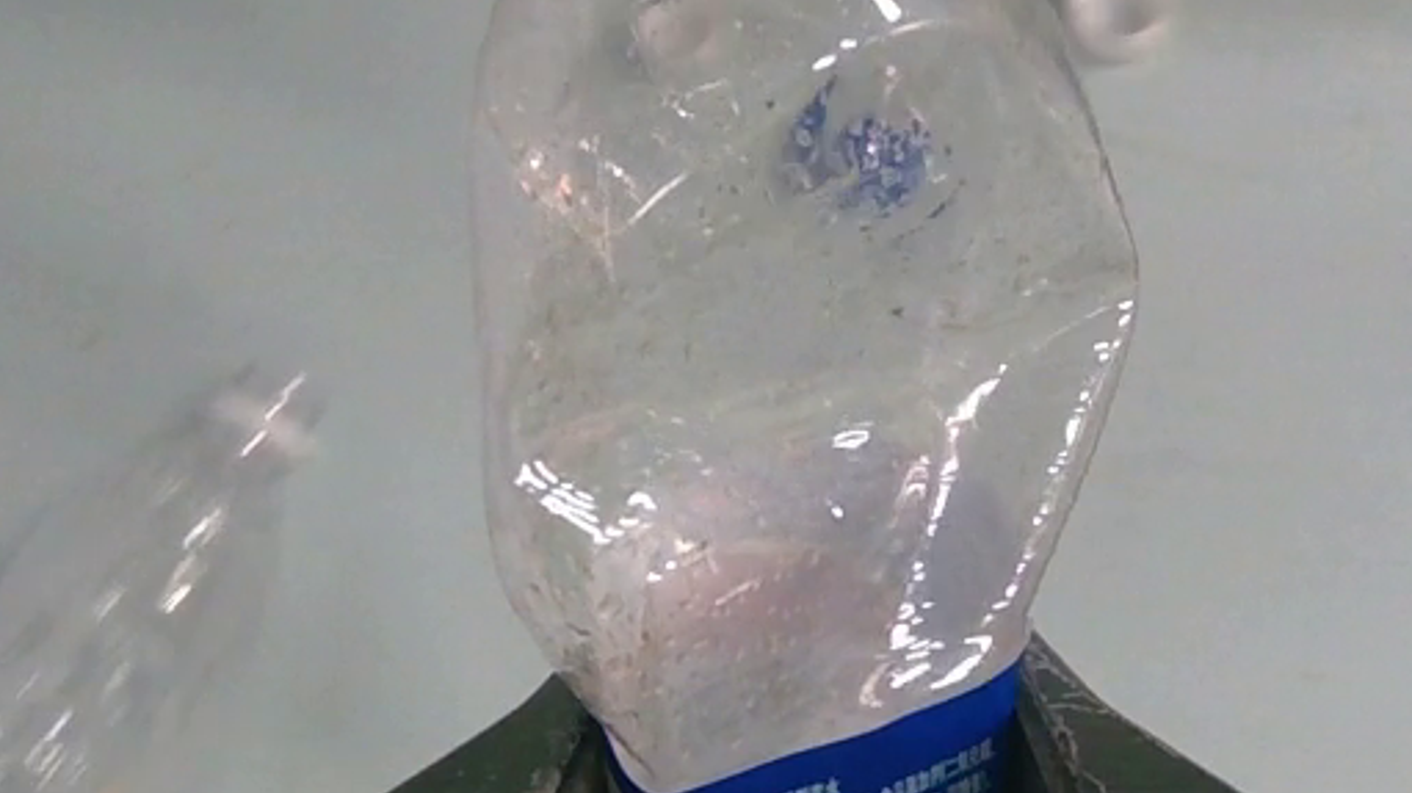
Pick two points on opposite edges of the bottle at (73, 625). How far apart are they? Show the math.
True size ≈ 6.2 cm
Opposite edges: (9, 569), (181, 721)
Size in pixels = √((181 − 9)² + (721 − 569)²) = 230 px
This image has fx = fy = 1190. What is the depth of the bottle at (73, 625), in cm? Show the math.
Depth = focal length × true size / size in pixels = 1190 × 6.2 / 230 = 32.1 cm
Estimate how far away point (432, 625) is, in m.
0.357
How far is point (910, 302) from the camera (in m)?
0.096
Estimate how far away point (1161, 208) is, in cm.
36.8
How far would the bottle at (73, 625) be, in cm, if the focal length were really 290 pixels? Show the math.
Depth = focal length × true size / size in pixels = 290 × 6.2 / 230 = 7.8 cm
